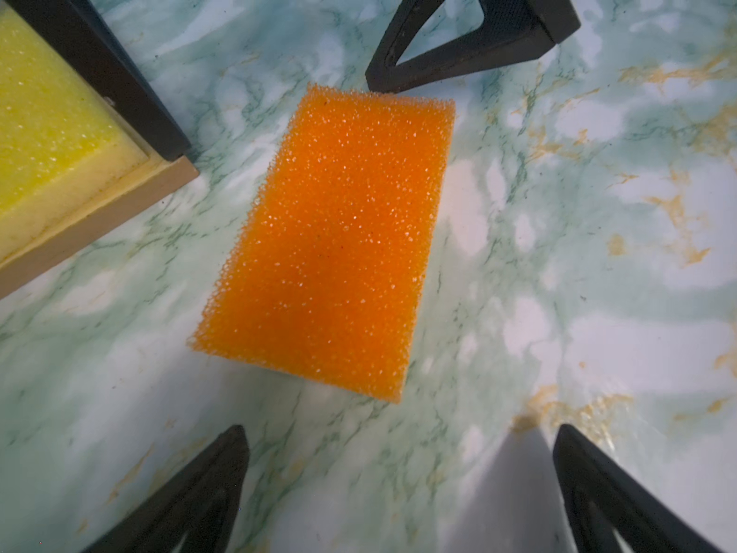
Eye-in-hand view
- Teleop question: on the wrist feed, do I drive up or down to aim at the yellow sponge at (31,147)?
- up
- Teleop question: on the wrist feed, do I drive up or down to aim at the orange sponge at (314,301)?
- up
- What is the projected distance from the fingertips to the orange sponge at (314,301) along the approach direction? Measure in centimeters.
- approximately 3.4 centimetres
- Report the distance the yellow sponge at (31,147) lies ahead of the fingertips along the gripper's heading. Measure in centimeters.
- approximately 6.4 centimetres
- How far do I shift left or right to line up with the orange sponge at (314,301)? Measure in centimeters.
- left: 2.9 centimetres
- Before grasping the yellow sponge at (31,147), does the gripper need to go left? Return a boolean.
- true
